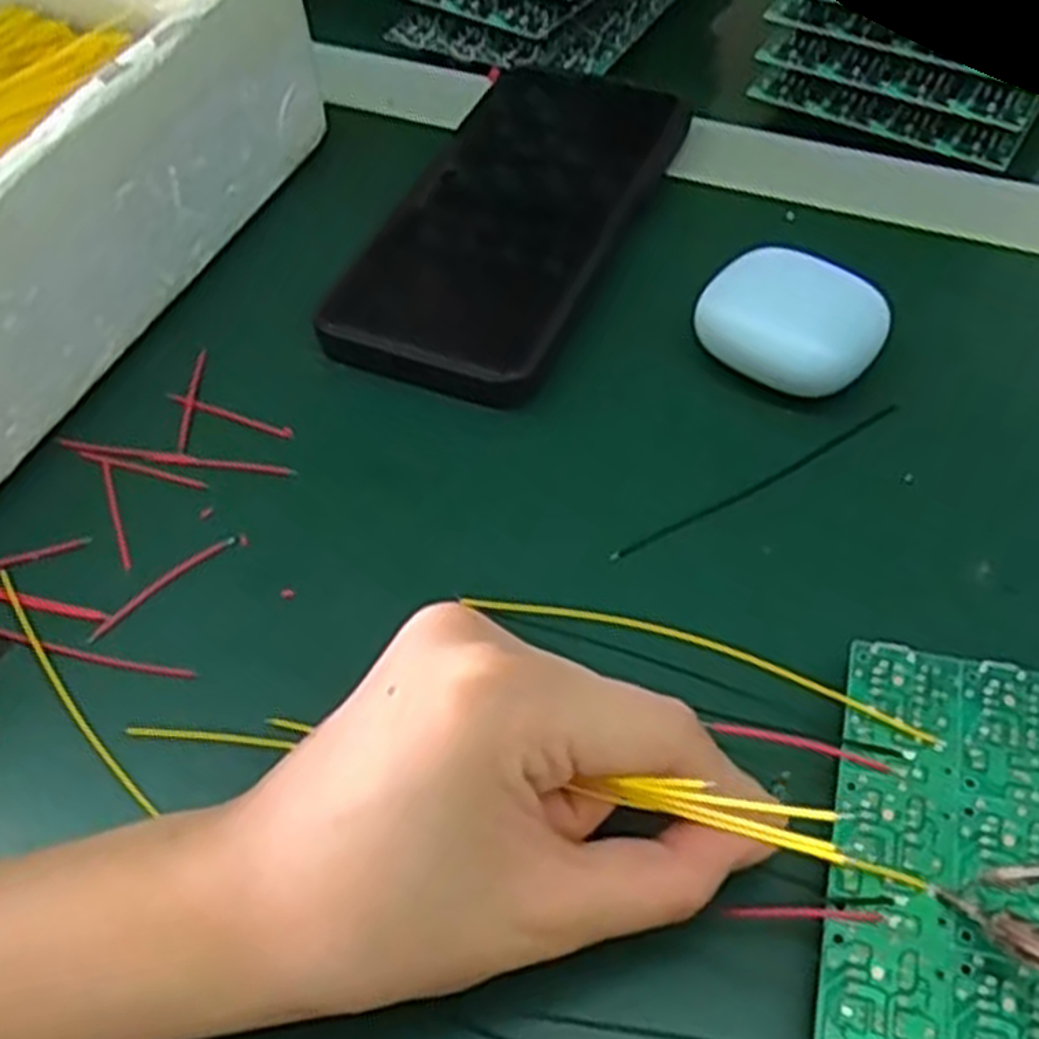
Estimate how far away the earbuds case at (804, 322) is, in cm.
34.4
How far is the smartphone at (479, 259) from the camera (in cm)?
39.1
